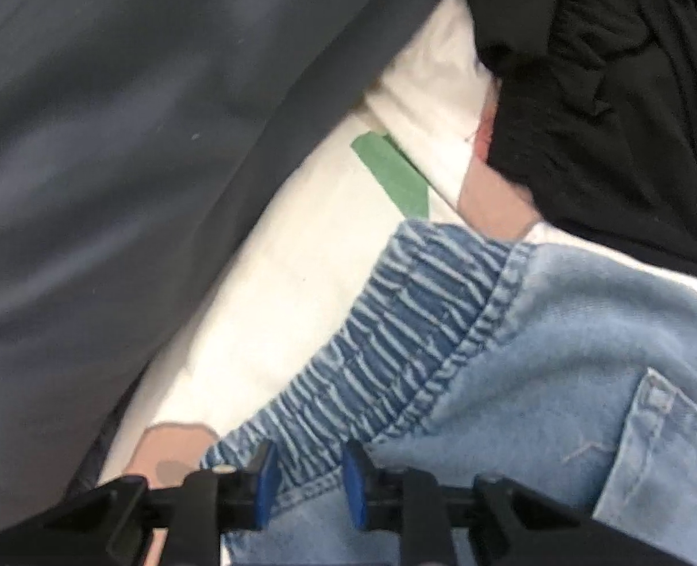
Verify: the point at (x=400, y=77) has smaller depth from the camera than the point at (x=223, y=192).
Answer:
no
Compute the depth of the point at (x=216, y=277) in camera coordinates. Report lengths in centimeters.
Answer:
around 22.1 centimeters
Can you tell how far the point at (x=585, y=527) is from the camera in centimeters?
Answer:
around 6.4 centimeters
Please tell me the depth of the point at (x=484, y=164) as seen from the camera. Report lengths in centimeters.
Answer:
around 20.8 centimeters
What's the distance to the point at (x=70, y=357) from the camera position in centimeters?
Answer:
around 15.5 centimeters
